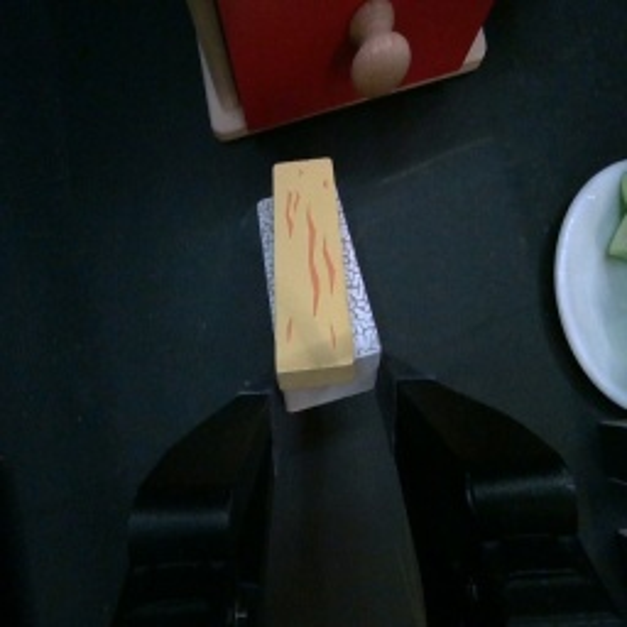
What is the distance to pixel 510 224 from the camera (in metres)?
0.210

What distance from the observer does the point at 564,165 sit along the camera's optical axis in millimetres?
214

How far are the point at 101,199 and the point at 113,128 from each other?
0.105ft

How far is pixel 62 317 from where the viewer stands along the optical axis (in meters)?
0.201

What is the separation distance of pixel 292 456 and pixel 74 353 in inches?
4.74

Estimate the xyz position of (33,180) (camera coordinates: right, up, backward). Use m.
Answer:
(-0.156, 0.057, -0.211)

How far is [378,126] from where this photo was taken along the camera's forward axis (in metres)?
0.218

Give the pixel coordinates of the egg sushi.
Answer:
(319, 282)

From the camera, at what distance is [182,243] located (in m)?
0.206

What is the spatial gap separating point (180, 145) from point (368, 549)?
190 millimetres

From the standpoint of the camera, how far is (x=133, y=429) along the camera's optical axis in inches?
7.64

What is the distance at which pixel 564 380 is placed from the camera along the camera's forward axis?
198 mm

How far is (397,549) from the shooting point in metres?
0.190

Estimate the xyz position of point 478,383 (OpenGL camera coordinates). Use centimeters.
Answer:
(8.5, -2.6, -19.9)

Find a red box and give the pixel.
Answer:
(331, 57)

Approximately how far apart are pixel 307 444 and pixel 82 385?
0.118 metres
